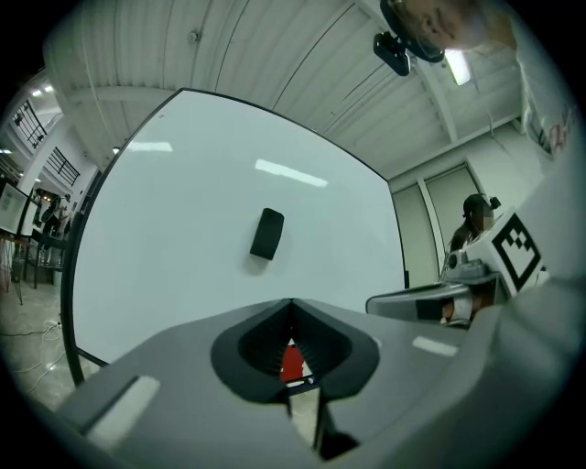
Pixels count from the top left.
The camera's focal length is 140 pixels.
1. How far away from the viewer does the eraser at 266,234 sit? Give it in metres. Digits only.
0.276
2. Find the distance between the point at 326,230 and the camera. Give it in metres. Digits only.
0.393
3. the point at 207,190 vs the point at 306,120, which is further away
point at 306,120
4. what depth is the point at 165,244 at
Give it in metres. Digits only.
0.206
5. I want to know how far the point at 330,281 is from the eraser at 266,234. Give it in metres. Digits only.
0.218
6. Can you tell how far the point at 402,158 is from the camera? Give it in metres. Digits only.
1.536
